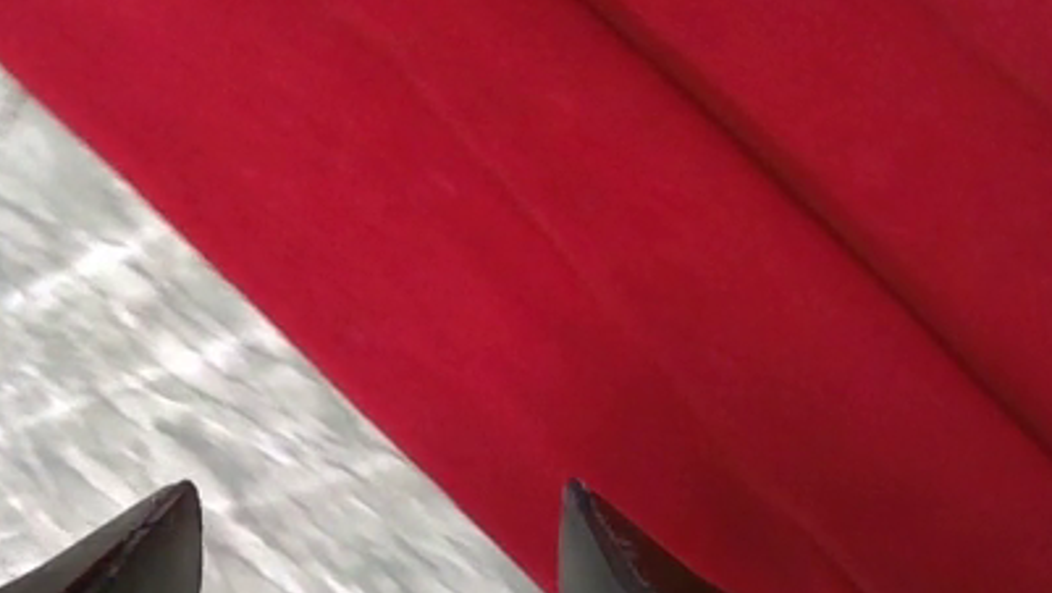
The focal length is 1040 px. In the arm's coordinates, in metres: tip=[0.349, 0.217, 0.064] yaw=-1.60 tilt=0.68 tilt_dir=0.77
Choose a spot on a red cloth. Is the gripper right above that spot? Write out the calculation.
Red cloth: at (720, 140)
Spot straight below the gripper: (515, 394)
Gap right in the image ≈ 0.031 m
Gap up in the image ≈ 0.048 m
Image right, in the arm's axes = (cos(yaw), sin(yaw)) = (cos(-1.60), sin(-1.60)) = (-0.029, -1.000)
Image up, in the arm's axes = (-sin(yaw), cos(yaw)) = (1.000, -0.029)
Move = gap right × image right + gap up × image up = 0.031 × (-0.029, -1.000) + 0.048 × (1.000, -0.029) = (0.047, -0.032) m
New position = tip + move = (0.349, 0.217) + (0.047, -0.032) = (0.396, 0.185) m
Length of the move = √(0.047² + (-0.032)²) = 0.057 m
Lined up (within 0.02 m)? 0.057 ≥ 0.02, so no
